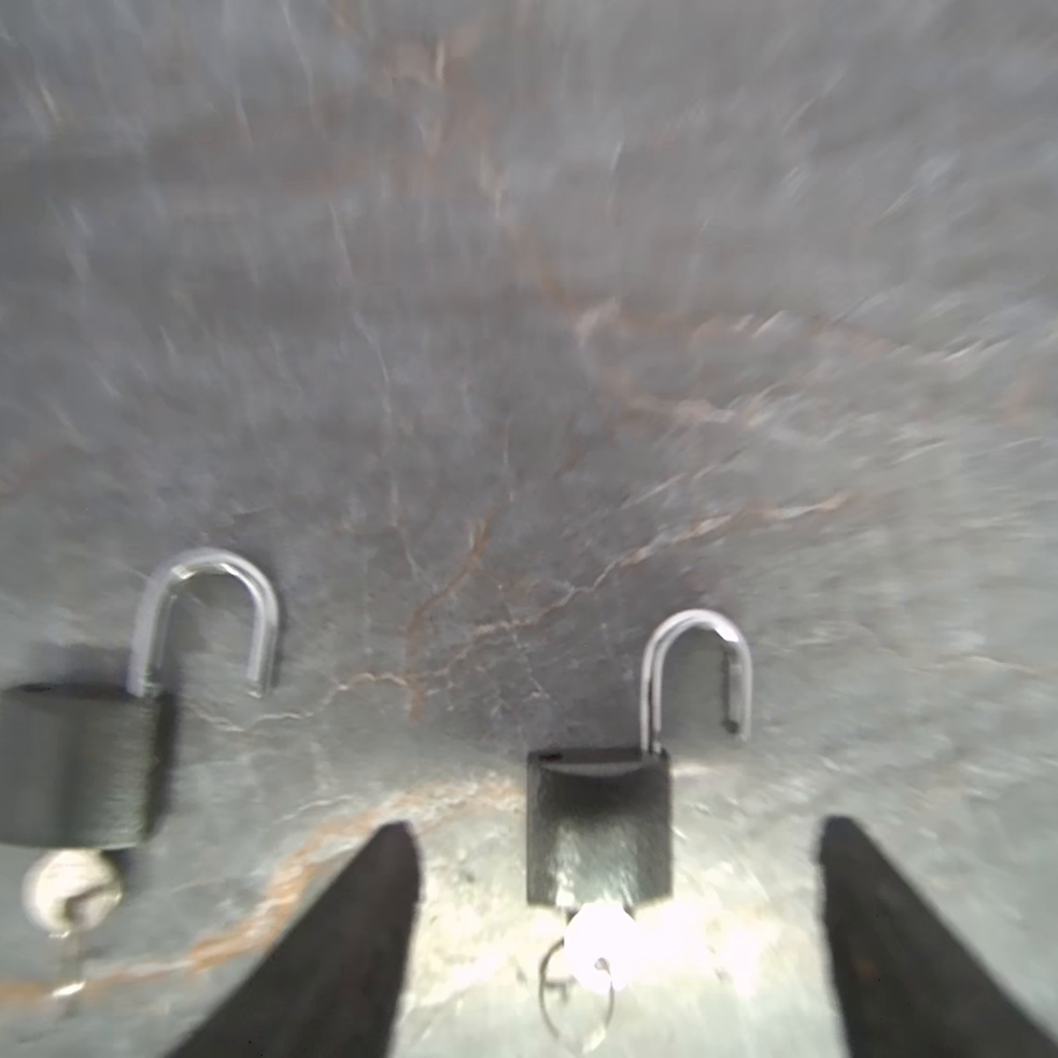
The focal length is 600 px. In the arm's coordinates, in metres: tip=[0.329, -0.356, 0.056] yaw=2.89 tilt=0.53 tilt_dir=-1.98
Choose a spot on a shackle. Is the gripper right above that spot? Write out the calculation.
Shackle: pixel (208, 560)
Going straight down, the gripper lands at: (585, 791)
Gap right in the image ≈ -0.084 m
Gap up in the image ≈ 0.046 m
Image right, in the arm's axes = (cos(yaw), sin(yaw)) = (cos(2.89), sin(2.89)) = (-0.969, 0.249)
Image up, in the arm's axes = (-sin(yaw), cos(yaw)) = (-0.249, -0.969)
Move = gap right × image right + gap up × image up = -0.084 × (-0.969, 0.249) + 0.046 × (-0.249, -0.969) = (0.070, -0.065) m
Target = tip + move = (0.329, -0.356) + (0.070, -0.065) = (0.399, -0.421) m
Length of the move = √(0.070² + (-0.065)²) = 0.096 m
Lined up (within 0.02 m)? 0.096 ≥ 0.02, so no
